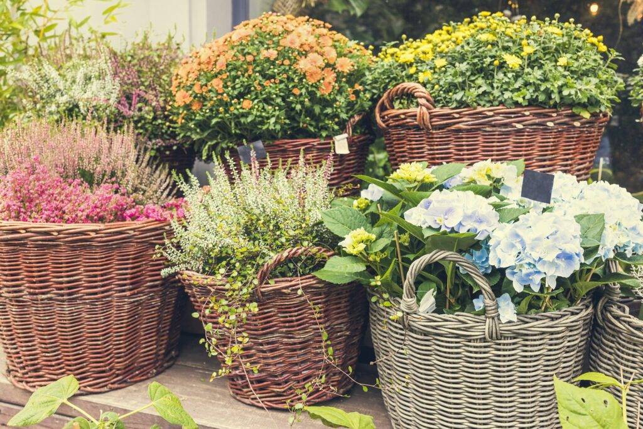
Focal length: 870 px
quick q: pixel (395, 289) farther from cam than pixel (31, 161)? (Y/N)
N.
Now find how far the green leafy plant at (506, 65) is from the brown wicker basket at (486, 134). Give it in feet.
roughly 0.5 ft
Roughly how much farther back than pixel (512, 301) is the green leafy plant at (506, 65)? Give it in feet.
About 0.9 ft further away.
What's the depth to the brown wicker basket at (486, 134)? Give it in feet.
About 5.5 ft.
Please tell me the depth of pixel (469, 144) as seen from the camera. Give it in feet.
5.5 ft from the camera.
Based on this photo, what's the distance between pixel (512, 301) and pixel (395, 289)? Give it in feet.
I get 0.6 ft.
